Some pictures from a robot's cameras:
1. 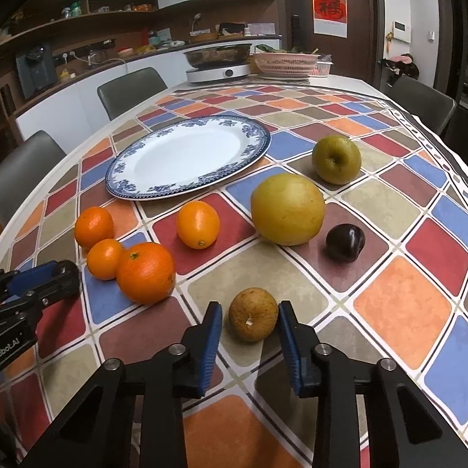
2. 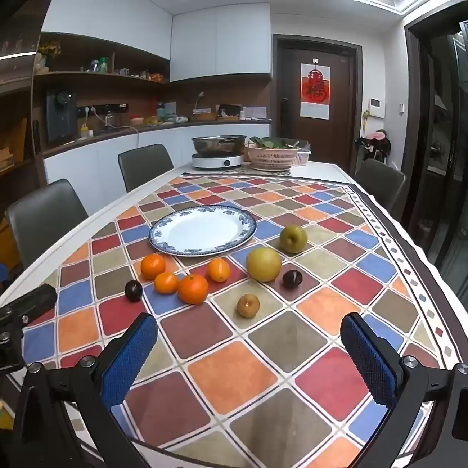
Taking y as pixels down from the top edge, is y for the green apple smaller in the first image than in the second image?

yes

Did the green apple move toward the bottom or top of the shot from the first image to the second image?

bottom

